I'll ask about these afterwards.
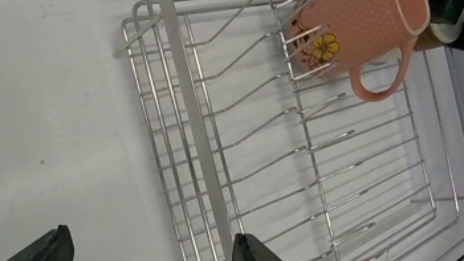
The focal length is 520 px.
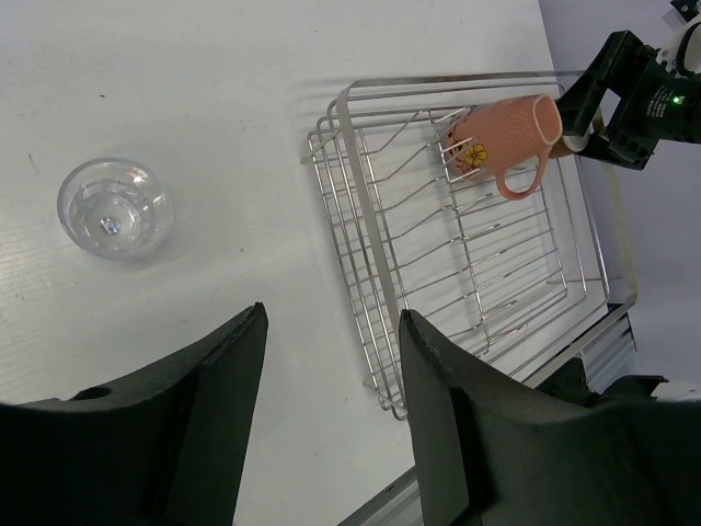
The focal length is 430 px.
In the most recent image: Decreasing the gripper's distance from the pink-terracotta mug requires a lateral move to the right.
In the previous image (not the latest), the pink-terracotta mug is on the right.
